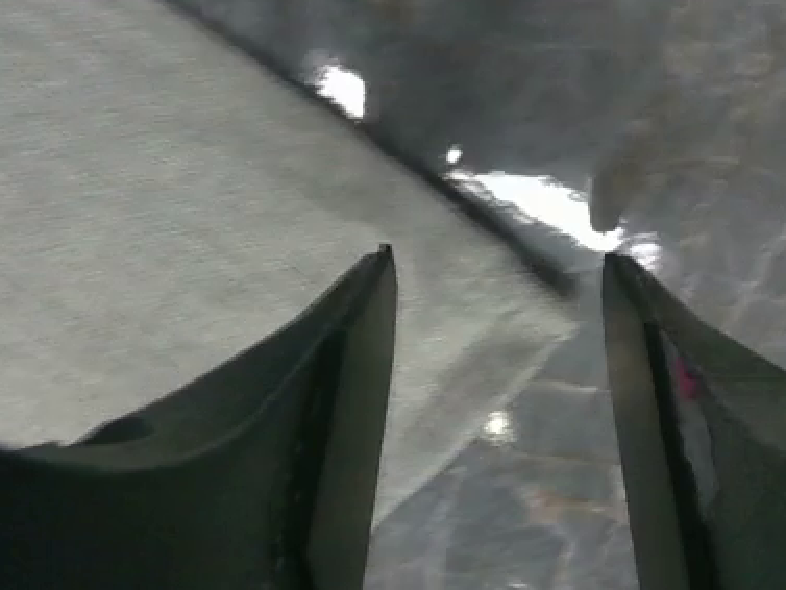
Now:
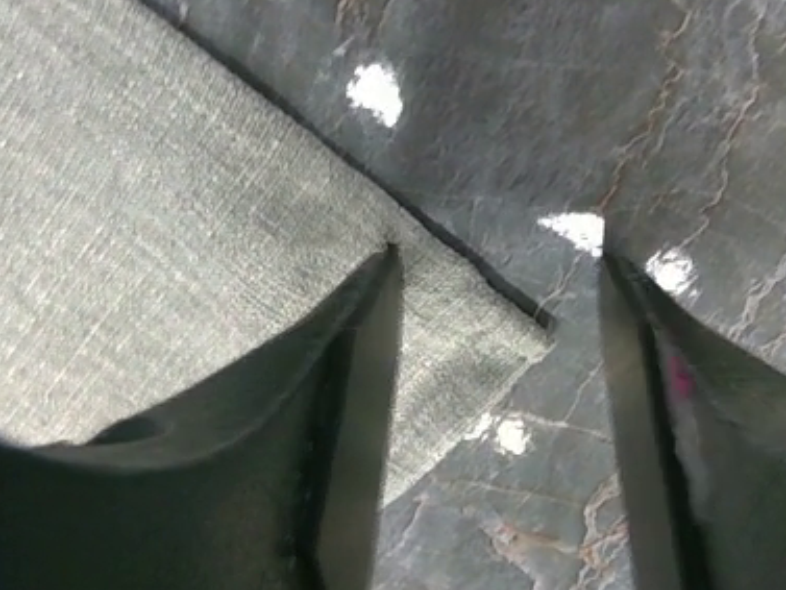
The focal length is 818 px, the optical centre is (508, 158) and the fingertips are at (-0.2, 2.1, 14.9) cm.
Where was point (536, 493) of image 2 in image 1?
[569, 457]
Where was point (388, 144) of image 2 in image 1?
[421, 130]
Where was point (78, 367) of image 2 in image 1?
[113, 368]
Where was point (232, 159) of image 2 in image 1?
[269, 150]
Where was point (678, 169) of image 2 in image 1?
[693, 138]
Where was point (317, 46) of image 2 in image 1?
[348, 39]
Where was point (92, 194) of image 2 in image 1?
[130, 194]
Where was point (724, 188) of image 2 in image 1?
[736, 153]
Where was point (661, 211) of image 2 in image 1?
[679, 178]
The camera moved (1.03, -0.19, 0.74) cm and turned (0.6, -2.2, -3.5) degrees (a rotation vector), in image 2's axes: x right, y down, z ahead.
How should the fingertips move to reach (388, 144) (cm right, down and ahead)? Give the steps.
In image 1: (421, 130)
Lens distortion: small
Corrected for the turn = (421, 130) rotated by (-0.6, 2.2, 3.5) degrees = (454, 134)
Parallax in x = 454 - 388 = 66 px
Pixels from centre = 454 - 508 = -54 px
Depth = (focal length * move right - pixels from centre * move ahead) / parallax = (818 * 1.03 - (-54) * 0.74) / 66 = (842.54 - (-39.96)) / 66 = 882.5 / 66 = 13.4 cm
Right of the camera = (x - centre x) * depth / focal length = (388 - 508) * 13.4 / 818 = -2.0 cm
Down from the camera = (y - centre y) * depth / focal length = (144 - 158) * 13.4 / 818 = -0.2 cm
From the fingertips = (right, down, depth) - fingertips = (-2.0, -0.2, 13.4) - (-0.2, 2.1, 14.9) = (-1.8, -2.3, -1.5) cm
Is that point where the fingertips would close? no
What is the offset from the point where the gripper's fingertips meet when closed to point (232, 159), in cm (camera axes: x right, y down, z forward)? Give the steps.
In image 1: (269, 150)
Lens distortion: small
Corrected for the turn = (269, 150) rotated by (-0.6, 2.2, 3.5) degrees = (303, 145)
Parallax in x = 303 - 232 = 71 px
Pixels from centre = 303 - 508 = -205 px
Depth = (focal length * move right - pixels from centre * move ahead) / parallax = (818 * 1.03 - (-205) * 0.74) / 71 = (842.54 - (-151.7)) / 71 = 994.24 / 71 = 14.0 cm
Right of the camera = (x - centre x) * depth / focal length = (232 - 508) * 14.0 / 818 = -4.7 cm
Down from the camera = (y - centre y) * depth / focal length = (159 - 158) * 14.0 / 818 = 0.0 cm
From the fingertips = (right, down, depth) - fingertips = (-4.7, 0.0, 14.0) - (-0.2, 2.1, 14.9) = (-4.5, -2.1, -0.9) cm
Is that point where the fingertips would close? no
